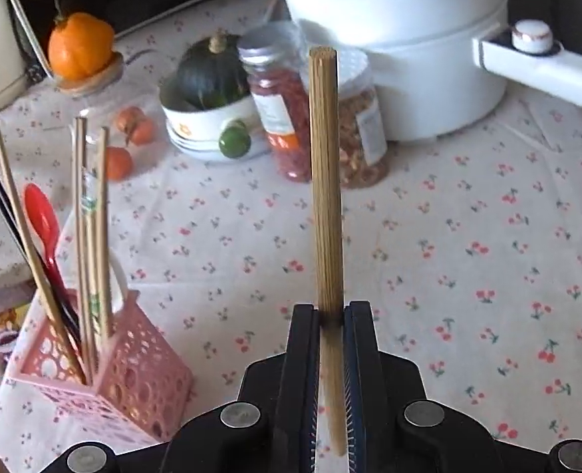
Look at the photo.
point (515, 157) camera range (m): 0.426
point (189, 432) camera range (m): 0.075
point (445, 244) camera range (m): 0.387
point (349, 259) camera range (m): 0.405
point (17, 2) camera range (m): 0.510
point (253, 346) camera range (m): 0.372
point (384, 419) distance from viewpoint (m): 0.078
